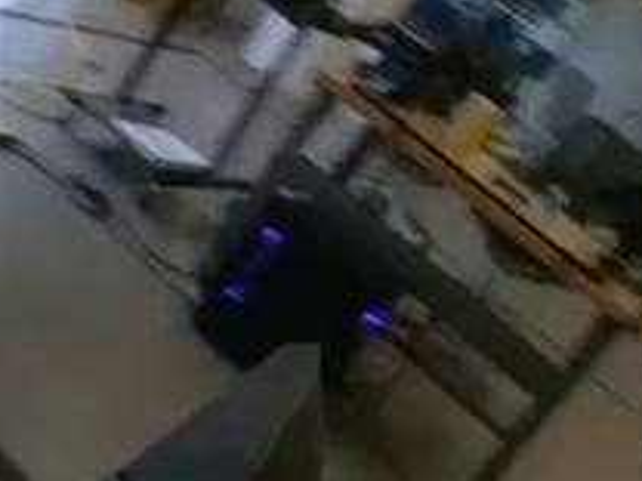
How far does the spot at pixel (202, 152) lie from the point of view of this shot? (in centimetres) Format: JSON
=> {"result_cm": 405.5}
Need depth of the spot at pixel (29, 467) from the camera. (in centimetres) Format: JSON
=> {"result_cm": 223.2}
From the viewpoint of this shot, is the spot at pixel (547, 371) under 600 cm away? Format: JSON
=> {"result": true}
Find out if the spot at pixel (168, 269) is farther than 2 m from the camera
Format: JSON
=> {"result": true}
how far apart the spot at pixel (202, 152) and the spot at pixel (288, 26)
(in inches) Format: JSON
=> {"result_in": 25.5}
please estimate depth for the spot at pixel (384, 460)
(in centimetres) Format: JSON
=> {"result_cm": 309.8}
